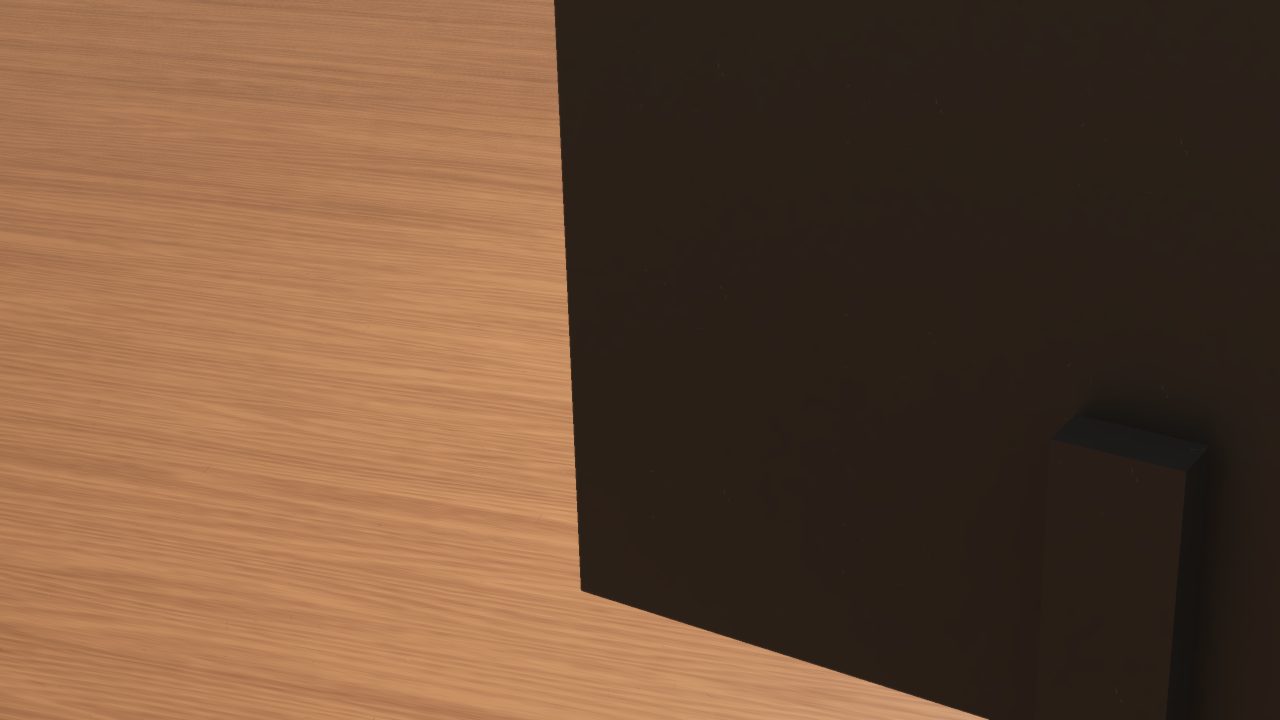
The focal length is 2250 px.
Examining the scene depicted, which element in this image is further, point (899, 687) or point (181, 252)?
point (181, 252)

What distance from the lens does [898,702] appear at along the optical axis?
1207 millimetres

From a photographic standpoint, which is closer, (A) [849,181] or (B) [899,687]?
(A) [849,181]

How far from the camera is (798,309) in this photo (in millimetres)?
947

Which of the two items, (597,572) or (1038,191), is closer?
(1038,191)

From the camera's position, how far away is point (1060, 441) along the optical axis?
868 mm

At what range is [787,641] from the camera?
3.343ft

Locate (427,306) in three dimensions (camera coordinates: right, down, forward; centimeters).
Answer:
(-16.2, -4.1, 171.6)

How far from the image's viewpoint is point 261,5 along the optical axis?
250.2 centimetres

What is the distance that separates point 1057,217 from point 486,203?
43.09 inches

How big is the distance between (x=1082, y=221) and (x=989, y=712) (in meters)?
0.23

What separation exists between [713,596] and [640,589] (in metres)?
0.04

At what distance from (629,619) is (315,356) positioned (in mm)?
442

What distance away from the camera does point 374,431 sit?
4.998 feet

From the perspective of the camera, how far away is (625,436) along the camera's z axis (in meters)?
1.03

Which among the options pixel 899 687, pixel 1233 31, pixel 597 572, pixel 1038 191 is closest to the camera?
pixel 1233 31

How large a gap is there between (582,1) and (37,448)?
71.3cm

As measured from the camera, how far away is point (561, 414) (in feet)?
5.05

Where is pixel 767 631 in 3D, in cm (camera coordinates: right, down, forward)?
(5.8, 12.4, 102.3)

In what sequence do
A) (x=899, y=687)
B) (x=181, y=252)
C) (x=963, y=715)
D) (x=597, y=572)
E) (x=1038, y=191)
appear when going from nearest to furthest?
(x=1038, y=191) < (x=899, y=687) < (x=597, y=572) < (x=963, y=715) < (x=181, y=252)

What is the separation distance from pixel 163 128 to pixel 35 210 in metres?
0.22

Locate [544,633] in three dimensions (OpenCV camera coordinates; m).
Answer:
(-0.054, 0.156, 1.281)

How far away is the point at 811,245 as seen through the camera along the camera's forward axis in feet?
3.06
